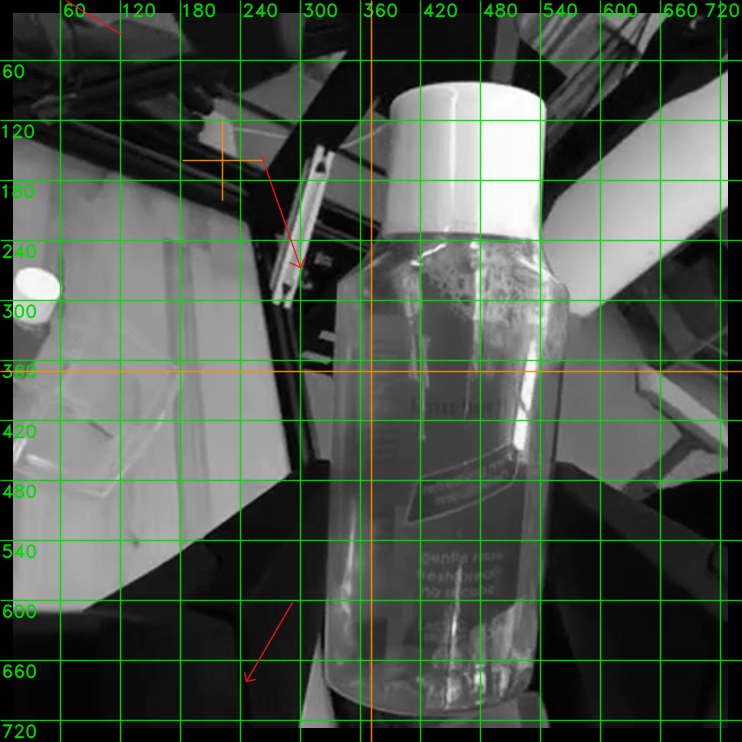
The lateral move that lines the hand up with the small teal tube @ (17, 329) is 202 mm to the left.
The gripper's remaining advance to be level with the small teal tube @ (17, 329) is 234 mm.
